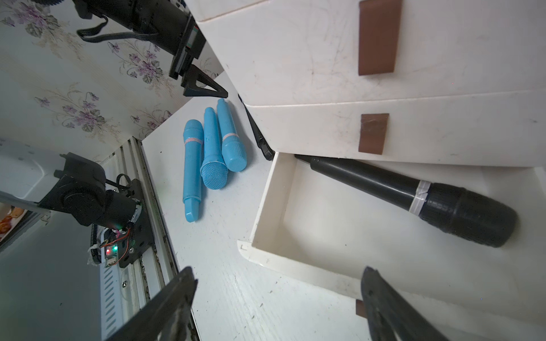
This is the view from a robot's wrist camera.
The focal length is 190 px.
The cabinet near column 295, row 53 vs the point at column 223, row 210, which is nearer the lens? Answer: the cabinet near column 295, row 53
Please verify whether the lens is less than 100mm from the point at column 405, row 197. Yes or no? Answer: no
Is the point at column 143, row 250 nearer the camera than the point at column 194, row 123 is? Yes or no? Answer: yes
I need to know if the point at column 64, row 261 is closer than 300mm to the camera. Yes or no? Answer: no
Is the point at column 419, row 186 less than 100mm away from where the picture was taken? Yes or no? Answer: no
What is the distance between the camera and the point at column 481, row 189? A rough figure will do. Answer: about 218mm
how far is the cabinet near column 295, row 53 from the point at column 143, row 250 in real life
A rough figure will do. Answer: about 396mm
